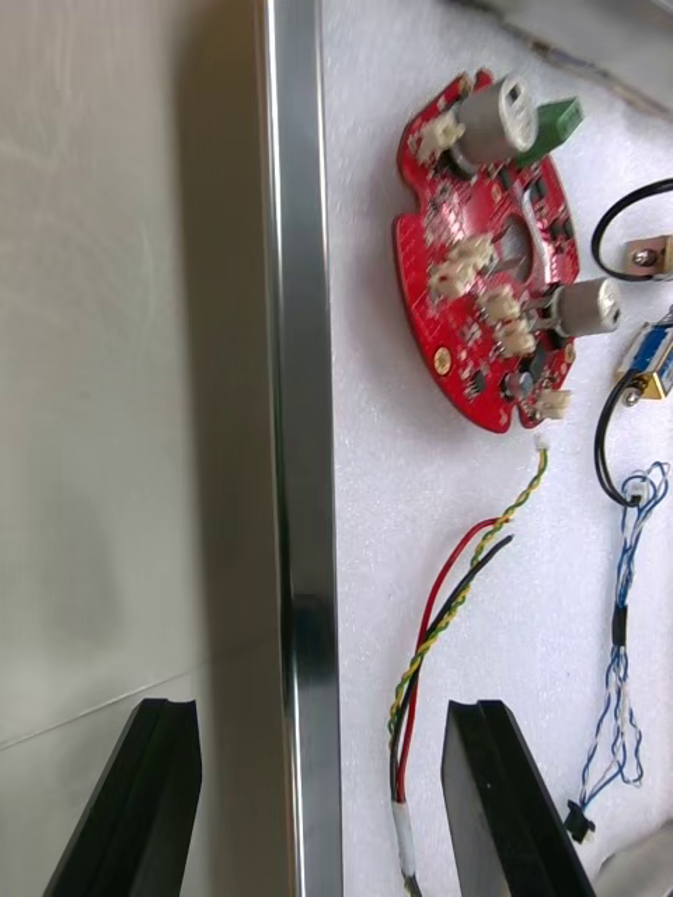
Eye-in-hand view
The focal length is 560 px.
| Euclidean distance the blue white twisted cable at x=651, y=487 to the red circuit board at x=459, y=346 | 162 millimeters. |
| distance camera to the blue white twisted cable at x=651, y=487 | 253 millimeters. |
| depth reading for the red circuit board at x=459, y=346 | 149 millimeters. |
